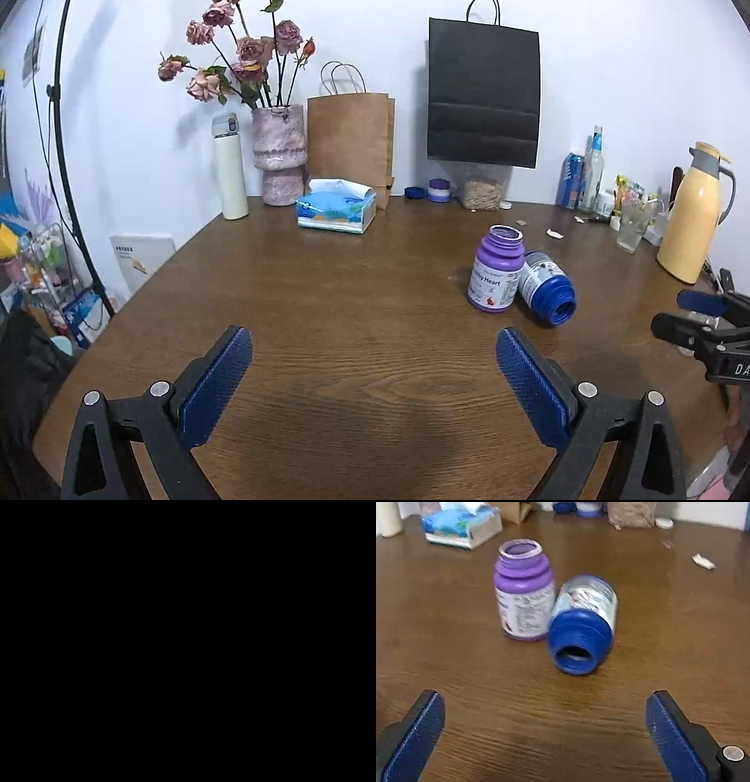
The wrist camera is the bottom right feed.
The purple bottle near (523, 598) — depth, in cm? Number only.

29.7

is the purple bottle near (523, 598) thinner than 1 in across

No

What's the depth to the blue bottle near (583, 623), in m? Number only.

0.264

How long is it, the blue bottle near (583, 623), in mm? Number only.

104

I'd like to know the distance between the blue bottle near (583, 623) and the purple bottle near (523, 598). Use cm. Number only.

6.8

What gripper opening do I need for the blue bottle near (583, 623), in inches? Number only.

2.5

